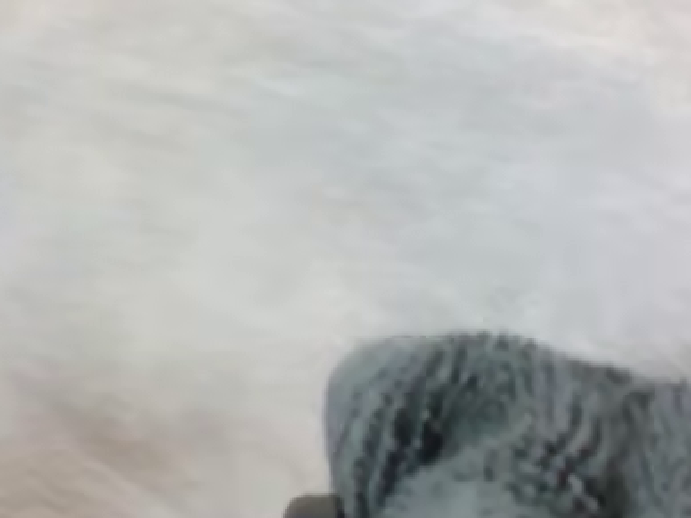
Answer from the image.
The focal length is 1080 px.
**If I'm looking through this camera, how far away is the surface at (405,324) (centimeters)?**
Roughly 36.9 cm from the viewpoint.

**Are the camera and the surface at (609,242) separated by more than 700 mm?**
no

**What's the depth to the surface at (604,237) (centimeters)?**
I'd estimate 34.8 cm.

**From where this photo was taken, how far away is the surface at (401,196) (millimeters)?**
Estimated at 392 mm.

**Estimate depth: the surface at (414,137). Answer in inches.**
15.8 in or so.

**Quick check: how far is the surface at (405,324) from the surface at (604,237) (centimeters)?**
Just about 7.2 cm.

